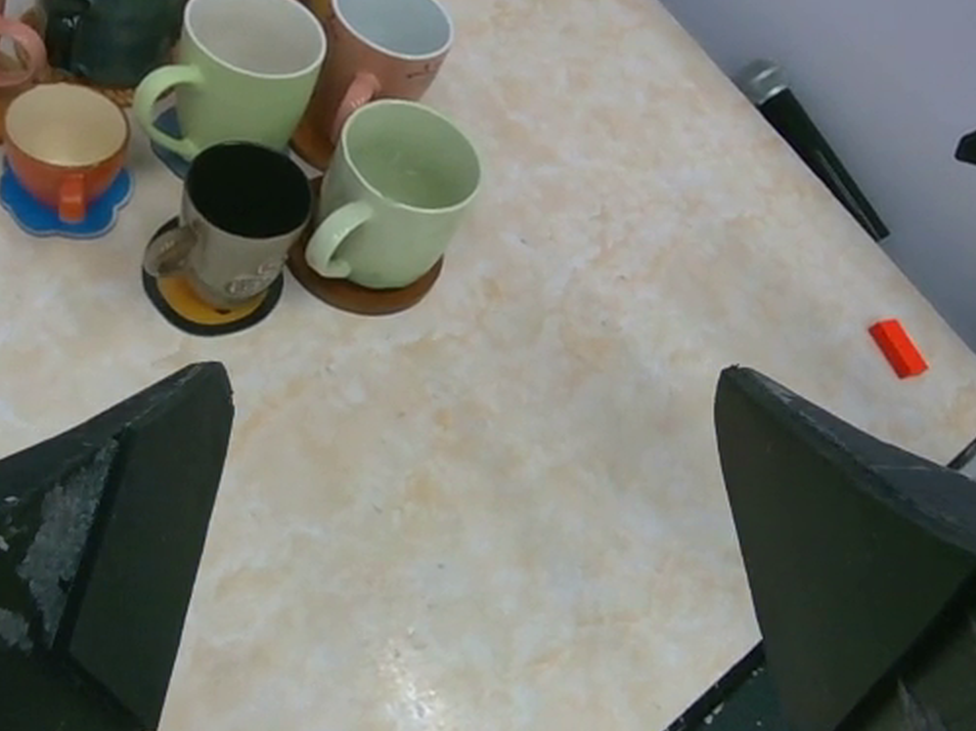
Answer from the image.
1. Suppose a light puff of air blows the orange cup @ [63, 124] slightly toward the camera's left. Do the orange cup @ [63, 124] and the pale green cup @ [241, 104] end up closer together or further apart?
further apart
2. Which side edge of the image is the orange cup @ [63, 124] not nearer to than the pale green cup @ [241, 104], right or left?
right
